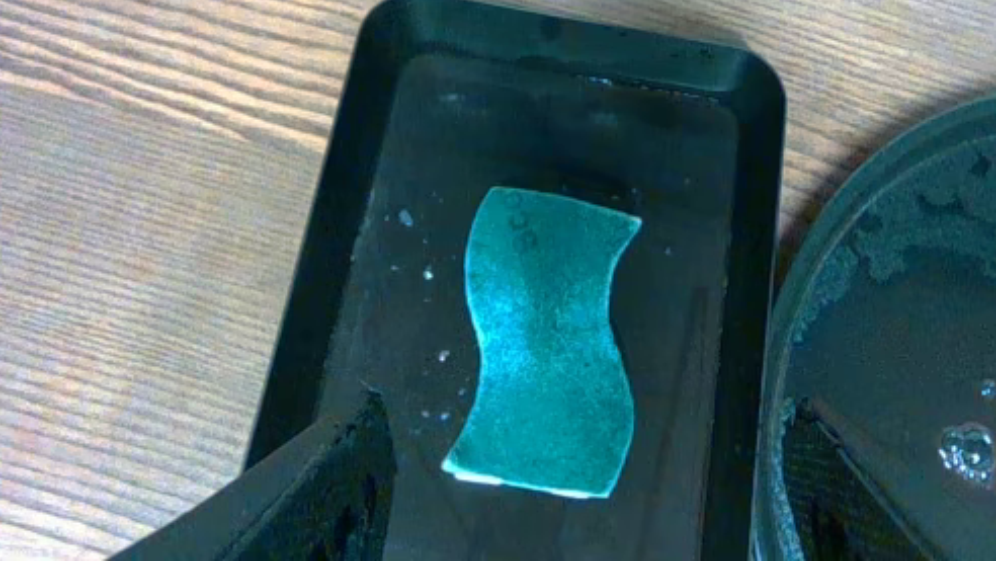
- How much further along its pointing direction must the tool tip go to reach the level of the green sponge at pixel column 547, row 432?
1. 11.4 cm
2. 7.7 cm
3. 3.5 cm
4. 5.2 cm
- 1.
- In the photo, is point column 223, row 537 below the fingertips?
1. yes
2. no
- 1.
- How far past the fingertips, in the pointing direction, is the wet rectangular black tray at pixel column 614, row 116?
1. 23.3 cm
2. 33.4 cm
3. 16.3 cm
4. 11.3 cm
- 1.
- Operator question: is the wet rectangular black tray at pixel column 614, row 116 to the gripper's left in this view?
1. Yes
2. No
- 2.
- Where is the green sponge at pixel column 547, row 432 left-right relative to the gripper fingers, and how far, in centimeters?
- left: 1.6 cm
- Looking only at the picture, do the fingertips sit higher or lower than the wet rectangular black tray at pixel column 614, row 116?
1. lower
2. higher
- 1.
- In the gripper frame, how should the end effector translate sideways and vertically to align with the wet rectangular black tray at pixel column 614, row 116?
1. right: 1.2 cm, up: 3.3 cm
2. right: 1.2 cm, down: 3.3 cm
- 2.
